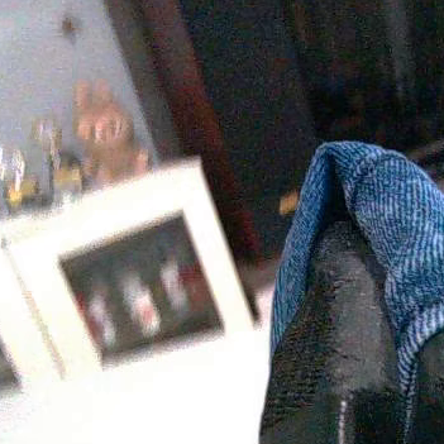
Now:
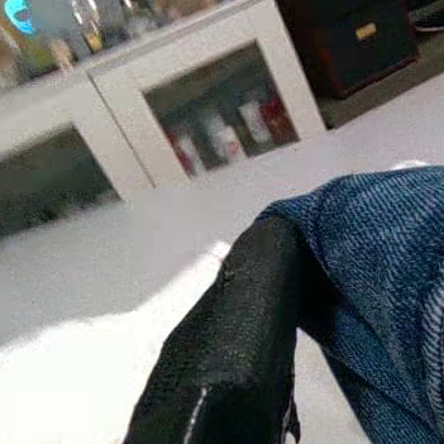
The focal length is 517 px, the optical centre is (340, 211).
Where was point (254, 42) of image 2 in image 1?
[180, 212]
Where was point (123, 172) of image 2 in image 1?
[22, 339]
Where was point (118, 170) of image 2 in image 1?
[17, 336]
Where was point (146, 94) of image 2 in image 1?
[62, 261]
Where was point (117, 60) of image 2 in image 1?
[35, 221]
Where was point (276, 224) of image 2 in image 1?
on the gripper
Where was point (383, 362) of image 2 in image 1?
on the gripper
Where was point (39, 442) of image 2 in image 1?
out of view
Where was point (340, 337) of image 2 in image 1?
on the gripper
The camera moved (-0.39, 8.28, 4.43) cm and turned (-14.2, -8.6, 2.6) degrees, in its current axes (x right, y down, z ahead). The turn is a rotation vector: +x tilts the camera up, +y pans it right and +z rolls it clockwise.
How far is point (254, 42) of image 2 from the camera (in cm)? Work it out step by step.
In image 1: (180, 212)
Lens distortion: small
Without the rotation = (180, 212) rotated by (14.2, 8.6, -2.6) degrees = (256, 89)
Disparity in y = 89 − 42 = 47 px
Pixels from centre = 89 − 211 = -122 px
Depth = (focal length × move down − pixels from centre × move ahead) / disparity = (517 × 8.28 − (-122) × 4.43) / 47 = (4280.76 − (-540.46)) / 47 = 4821.22 / 47 = 102.6 cm
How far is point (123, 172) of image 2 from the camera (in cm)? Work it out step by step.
In image 1: (22, 339)
Lens distortion: small
Without the rotation = (22, 339) rotated by (14.2, 8.6, -2.6) degrees = (131, 215)
Disparity in y = 215 − 172 = 43 px
Pixels from centre = 215 − 211 = 4 px
Depth = (focal length × move down − pixels from centre × move ahead) / disparity = (517 × 8.28 − 4 × 4.43) / 43 = (4280.76 − 17.72) / 43 = 4263.04 / 43 = 99.1 cm
